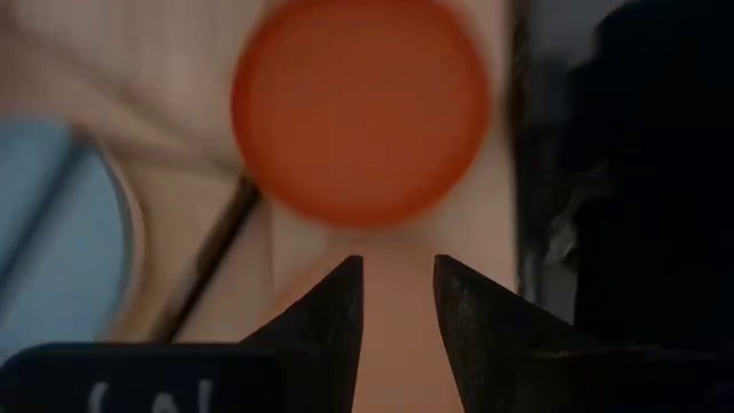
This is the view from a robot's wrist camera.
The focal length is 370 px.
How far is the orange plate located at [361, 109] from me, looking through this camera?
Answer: 0.297 meters
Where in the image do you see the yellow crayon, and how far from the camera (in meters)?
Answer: The camera can't see the yellow crayon from here.
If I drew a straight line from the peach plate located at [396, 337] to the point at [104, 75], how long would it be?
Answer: 0.335 meters
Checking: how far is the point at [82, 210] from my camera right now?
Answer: 0.250 meters
